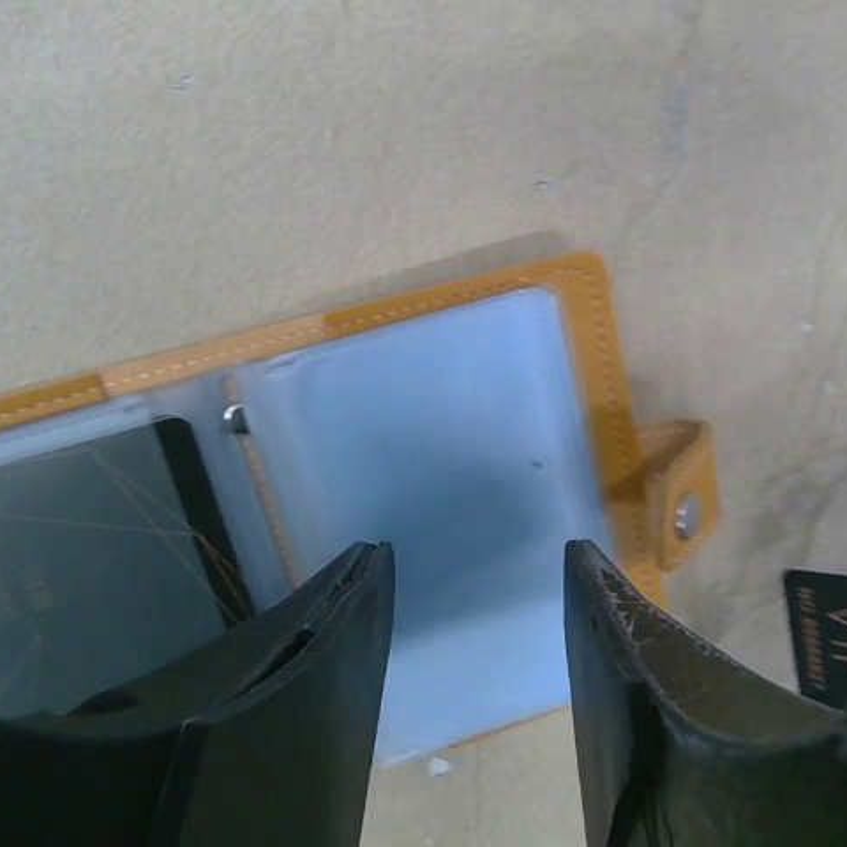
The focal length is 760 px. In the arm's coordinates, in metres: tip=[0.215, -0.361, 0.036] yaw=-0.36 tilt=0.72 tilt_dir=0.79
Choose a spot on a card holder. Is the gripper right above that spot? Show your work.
Card holder: at (413, 419)
Where the gripper would land: (461, 542)
Gap right in the image ≈ -0.010 m
Gap up in the image ≈ 0.026 m
Image right, in the arm's axes = (cos(yaw), sin(yaw)) = (cos(-0.36), sin(-0.36)) = (0.936, -0.352)
Image up, in the arm's axes = (-sin(yaw), cos(yaw)) = (0.352, 0.936)
Move = gap right × image right + gap up × image up = -0.010 × (0.936, -0.352) + 0.026 × (0.352, 0.936) = (0.000, 0.028) m
New position = tip + move = (0.215, -0.361) + (0.000, 0.028) = (0.215, -0.333) m
Length of the move = √(0.000² + 0.028²) = 0.028 m
Lined up (within 0.02 m)? 0.028 ≥ 0.02, so no
